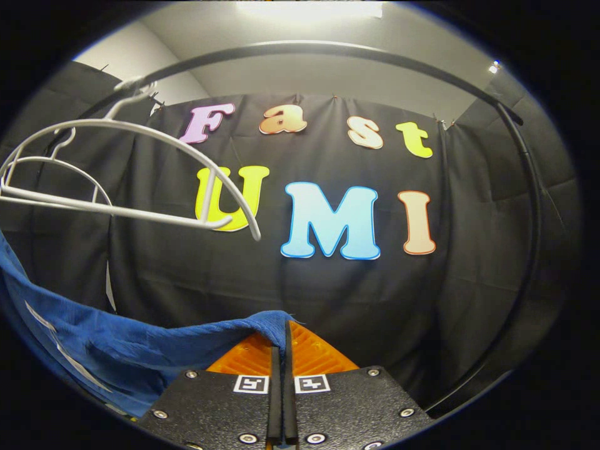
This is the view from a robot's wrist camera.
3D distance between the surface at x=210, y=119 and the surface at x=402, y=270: 1192 millimeters.
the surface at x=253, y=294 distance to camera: 647 millimeters.
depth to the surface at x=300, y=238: 685 millimeters.
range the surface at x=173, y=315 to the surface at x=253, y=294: 374 millimeters.
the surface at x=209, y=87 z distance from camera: 1758 millimeters.
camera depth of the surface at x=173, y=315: 615 millimeters.
